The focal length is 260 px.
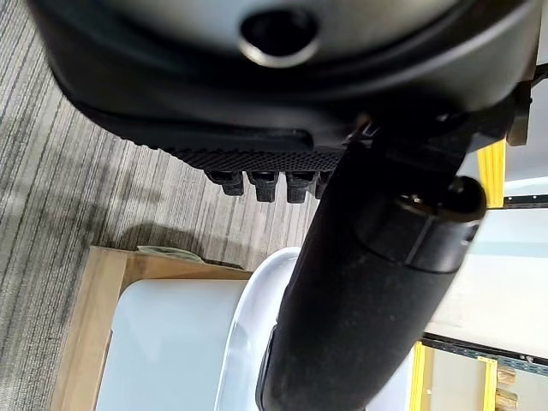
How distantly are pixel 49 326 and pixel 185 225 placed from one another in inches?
11.17

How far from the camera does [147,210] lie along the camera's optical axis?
531mm

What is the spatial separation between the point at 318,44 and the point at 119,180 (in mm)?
553

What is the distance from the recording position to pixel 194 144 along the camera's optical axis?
67 mm

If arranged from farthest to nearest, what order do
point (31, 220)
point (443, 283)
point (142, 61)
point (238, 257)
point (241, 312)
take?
point (238, 257) → point (31, 220) → point (241, 312) → point (443, 283) → point (142, 61)

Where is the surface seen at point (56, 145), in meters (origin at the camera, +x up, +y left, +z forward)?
(0.117, 0.381, 0.422)

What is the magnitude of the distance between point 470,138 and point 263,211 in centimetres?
74.2

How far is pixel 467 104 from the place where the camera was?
0.055 m

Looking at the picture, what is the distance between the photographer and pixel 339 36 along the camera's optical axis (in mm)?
44

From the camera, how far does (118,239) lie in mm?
493

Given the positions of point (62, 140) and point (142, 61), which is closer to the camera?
point (142, 61)

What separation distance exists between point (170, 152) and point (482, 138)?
8.3cm

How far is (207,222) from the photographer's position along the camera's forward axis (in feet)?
2.102

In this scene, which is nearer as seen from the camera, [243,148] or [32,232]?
[243,148]

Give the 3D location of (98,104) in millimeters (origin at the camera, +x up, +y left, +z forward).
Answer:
(24, 40, 55)

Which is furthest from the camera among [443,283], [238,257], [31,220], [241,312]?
[238,257]

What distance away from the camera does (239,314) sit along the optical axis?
193 mm

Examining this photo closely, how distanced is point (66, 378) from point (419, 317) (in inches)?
21.91

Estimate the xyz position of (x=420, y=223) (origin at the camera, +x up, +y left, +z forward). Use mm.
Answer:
(-1, -31, 60)

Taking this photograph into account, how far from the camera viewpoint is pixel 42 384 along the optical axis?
1.351 feet

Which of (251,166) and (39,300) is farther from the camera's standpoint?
(39,300)

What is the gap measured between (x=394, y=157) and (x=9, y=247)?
21.72 inches

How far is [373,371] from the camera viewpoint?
7.8 cm
